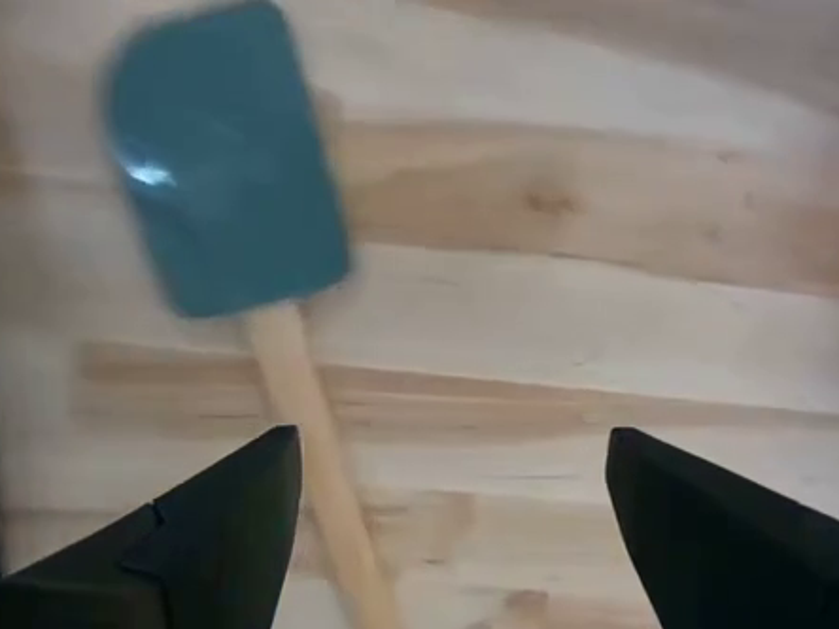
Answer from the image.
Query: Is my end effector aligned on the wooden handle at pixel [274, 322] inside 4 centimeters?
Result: Nope.
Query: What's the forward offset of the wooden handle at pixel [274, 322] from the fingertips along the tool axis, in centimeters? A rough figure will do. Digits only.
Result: 11
